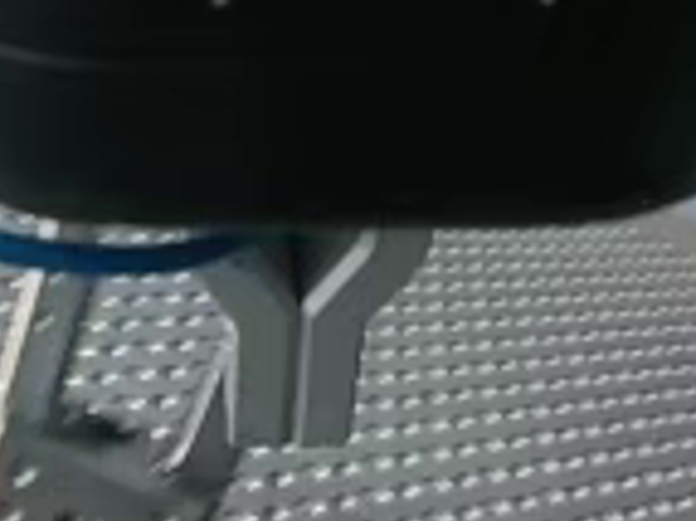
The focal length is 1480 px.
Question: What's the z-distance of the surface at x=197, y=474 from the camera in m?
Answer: 0.191 metres.

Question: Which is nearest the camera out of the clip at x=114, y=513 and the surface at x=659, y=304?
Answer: The clip at x=114, y=513.

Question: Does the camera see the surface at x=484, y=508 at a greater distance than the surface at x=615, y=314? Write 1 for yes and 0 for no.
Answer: 0

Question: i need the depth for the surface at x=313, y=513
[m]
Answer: 0.431 metres.

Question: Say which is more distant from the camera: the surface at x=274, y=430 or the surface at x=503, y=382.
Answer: The surface at x=503, y=382.

